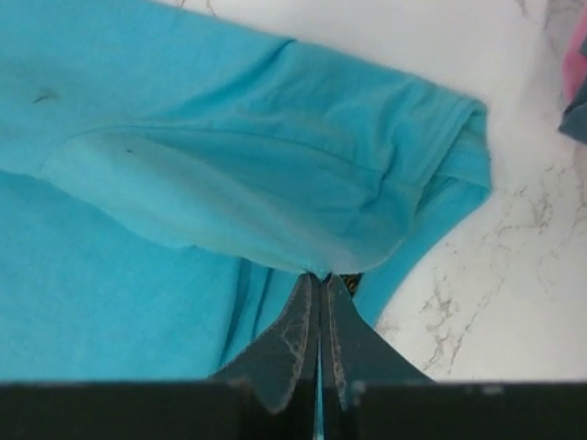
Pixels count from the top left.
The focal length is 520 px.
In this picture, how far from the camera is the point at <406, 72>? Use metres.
~0.295 m
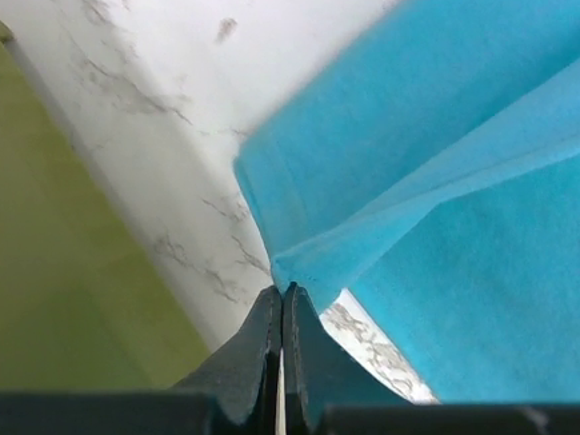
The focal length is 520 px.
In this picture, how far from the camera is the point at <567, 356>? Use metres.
~0.226 m
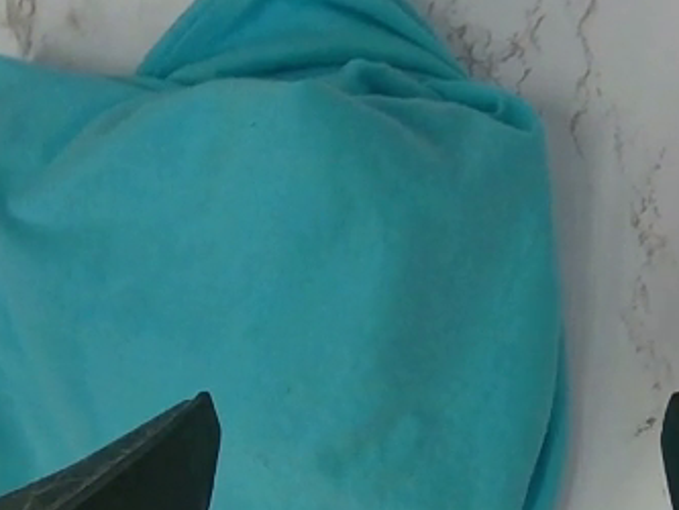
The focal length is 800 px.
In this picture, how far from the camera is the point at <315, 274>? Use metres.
~0.231 m
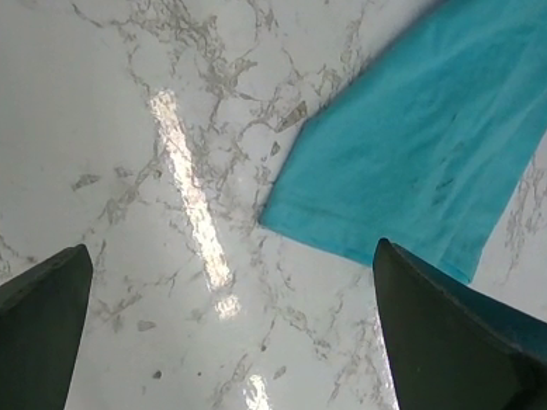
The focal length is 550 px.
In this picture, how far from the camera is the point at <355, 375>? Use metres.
~0.406 m
